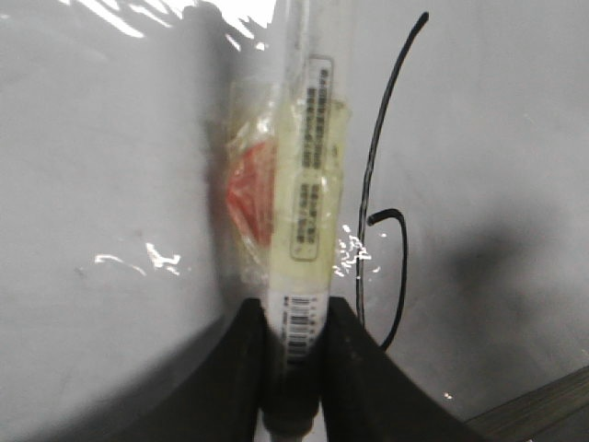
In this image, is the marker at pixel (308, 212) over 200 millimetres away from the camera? Nope.
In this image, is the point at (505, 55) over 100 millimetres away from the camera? Yep.
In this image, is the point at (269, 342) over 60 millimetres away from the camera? Yep.
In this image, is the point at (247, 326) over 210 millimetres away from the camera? Nope.
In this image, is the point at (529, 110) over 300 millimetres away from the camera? Nope.
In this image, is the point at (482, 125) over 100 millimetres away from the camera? Yep.
